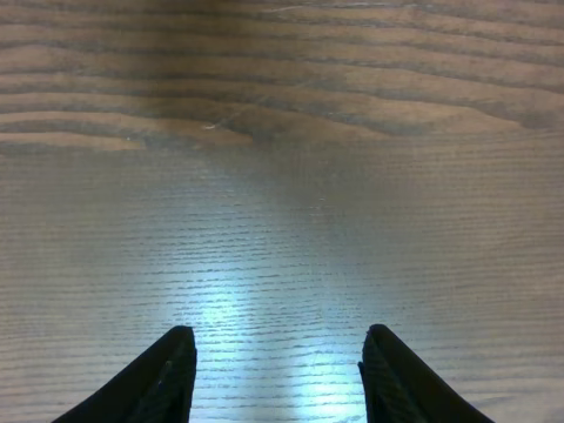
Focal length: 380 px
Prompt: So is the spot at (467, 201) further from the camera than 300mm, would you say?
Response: Nope.

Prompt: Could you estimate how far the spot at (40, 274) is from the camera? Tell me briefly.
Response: Roughly 213mm.

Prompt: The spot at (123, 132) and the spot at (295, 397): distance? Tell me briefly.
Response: Around 193mm.

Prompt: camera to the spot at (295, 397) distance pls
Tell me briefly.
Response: Somewhere near 246mm.

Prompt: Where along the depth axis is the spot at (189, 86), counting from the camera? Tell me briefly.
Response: It's about 205mm away.

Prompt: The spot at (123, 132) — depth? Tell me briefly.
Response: Estimated at 205mm.

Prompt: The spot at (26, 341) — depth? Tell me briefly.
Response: I'd estimate 219mm.

